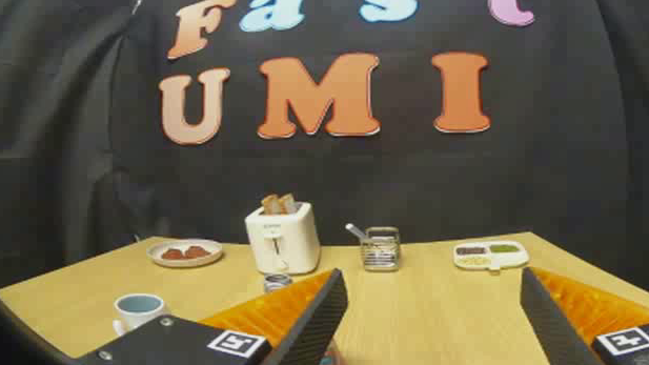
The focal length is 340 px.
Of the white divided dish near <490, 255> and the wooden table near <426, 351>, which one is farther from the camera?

the white divided dish

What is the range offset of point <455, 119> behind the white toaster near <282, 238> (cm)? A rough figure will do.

about 13 cm

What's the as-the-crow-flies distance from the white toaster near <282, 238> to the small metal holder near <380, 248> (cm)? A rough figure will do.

about 22 cm

